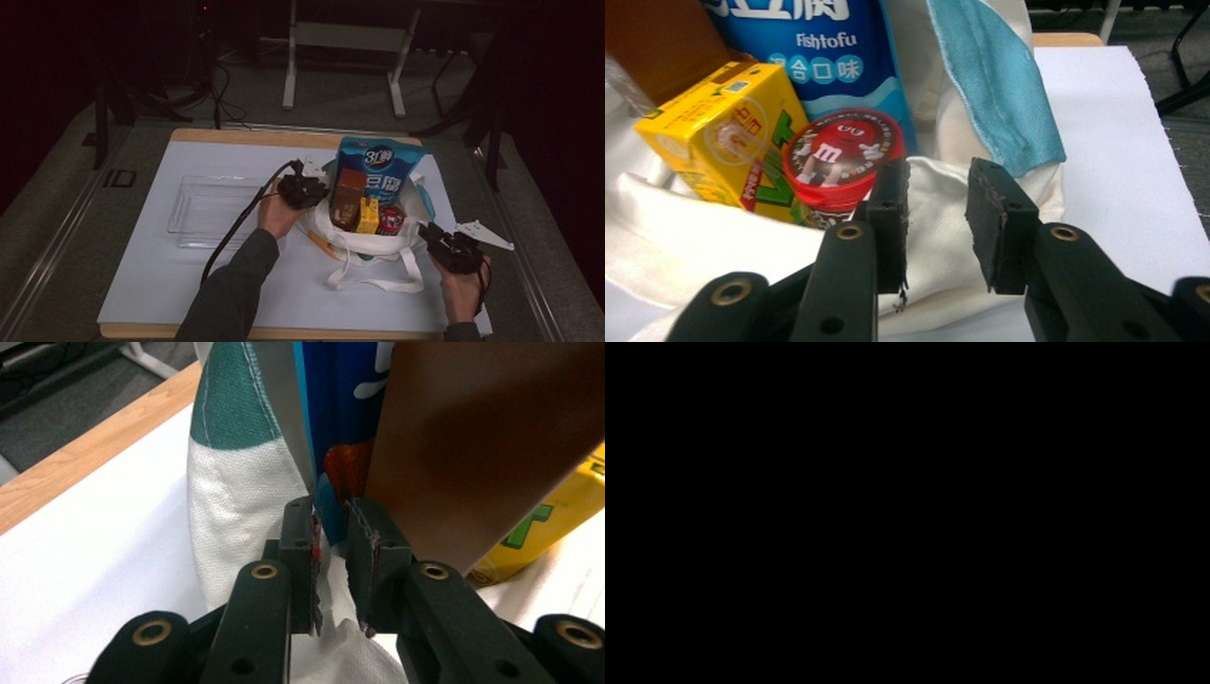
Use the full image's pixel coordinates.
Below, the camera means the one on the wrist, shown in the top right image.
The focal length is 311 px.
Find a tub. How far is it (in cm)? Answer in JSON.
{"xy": [843, 156], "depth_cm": 15.5}
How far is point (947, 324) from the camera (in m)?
0.165
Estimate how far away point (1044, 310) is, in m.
0.067
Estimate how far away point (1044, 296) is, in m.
0.069
